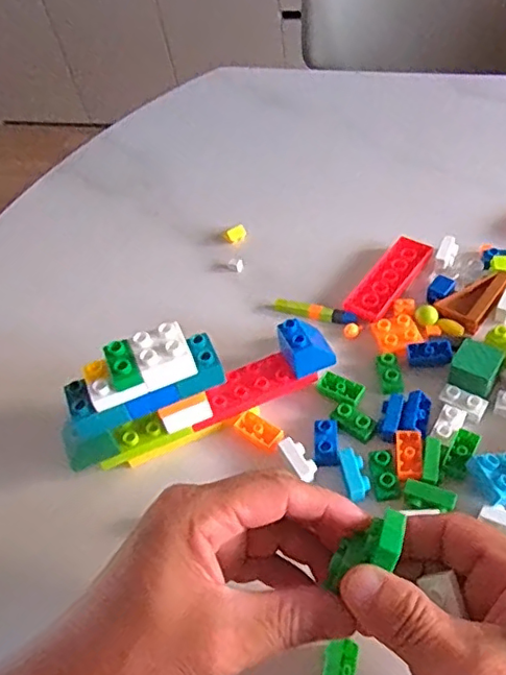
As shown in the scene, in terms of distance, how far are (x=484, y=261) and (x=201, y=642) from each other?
1.253 feet

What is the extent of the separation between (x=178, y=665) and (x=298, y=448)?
18.0 centimetres

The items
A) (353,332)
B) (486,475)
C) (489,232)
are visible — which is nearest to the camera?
(486,475)

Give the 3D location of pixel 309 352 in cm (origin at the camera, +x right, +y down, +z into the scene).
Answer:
(4.0, 1.1, 40.7)

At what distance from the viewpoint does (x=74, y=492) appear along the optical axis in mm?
404

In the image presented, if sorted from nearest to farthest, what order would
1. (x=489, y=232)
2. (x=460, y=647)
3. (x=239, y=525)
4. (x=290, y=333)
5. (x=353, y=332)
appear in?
(x=460, y=647)
(x=239, y=525)
(x=290, y=333)
(x=353, y=332)
(x=489, y=232)

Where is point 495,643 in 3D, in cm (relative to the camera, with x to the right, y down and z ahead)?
(9.2, 11.6, 21.3)

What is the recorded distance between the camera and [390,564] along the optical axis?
0.782 ft

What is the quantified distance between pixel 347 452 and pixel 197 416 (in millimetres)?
103

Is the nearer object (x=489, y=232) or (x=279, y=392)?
(x=279, y=392)

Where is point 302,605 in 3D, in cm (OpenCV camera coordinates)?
(2.1, 11.3, 24.5)

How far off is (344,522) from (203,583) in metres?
0.068

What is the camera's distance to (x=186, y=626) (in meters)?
0.233

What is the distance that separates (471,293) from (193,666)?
34.3cm

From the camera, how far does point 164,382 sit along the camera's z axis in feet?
1.208

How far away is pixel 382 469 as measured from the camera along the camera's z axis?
14.55 inches

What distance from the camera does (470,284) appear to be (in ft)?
1.533

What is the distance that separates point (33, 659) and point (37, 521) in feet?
0.541

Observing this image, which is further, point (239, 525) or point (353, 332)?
point (353, 332)

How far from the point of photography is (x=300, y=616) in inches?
9.57

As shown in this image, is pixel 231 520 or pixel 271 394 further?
pixel 271 394

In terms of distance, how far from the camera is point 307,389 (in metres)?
0.427

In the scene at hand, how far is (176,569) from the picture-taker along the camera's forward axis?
239 mm
